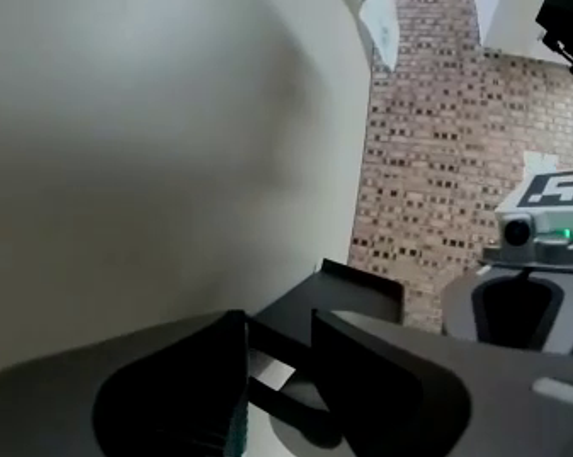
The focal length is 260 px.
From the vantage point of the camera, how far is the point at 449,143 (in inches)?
65.54

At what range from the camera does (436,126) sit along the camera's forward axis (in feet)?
5.543

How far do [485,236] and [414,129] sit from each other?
972 mm

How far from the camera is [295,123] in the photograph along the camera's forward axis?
208mm

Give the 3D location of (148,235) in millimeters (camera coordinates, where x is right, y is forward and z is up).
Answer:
(-58, 102, -4)

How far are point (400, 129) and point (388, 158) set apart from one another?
9.92 inches

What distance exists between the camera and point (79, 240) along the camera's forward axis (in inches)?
3.13

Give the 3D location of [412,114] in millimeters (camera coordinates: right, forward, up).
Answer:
(996, 1754, 867)

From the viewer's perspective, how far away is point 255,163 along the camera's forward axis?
165 mm

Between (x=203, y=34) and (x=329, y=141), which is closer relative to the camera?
(x=203, y=34)

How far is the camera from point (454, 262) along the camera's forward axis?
172.8 cm

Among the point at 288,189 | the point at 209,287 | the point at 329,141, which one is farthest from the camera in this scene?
the point at 329,141

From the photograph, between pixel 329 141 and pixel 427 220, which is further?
pixel 427 220

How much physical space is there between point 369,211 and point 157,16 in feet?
6.630

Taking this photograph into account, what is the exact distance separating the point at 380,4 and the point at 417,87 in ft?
5.750

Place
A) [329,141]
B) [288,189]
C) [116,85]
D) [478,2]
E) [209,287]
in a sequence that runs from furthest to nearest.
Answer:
[478,2] > [329,141] > [288,189] > [209,287] > [116,85]

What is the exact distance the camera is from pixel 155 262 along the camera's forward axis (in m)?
0.109

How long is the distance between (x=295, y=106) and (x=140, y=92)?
0.146 m

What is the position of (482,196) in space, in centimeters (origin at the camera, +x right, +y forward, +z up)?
(143.2, 160.6, 19.1)

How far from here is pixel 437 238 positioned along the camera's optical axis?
176.9 centimetres

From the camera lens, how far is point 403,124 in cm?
179.2

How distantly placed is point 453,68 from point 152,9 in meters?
2.340
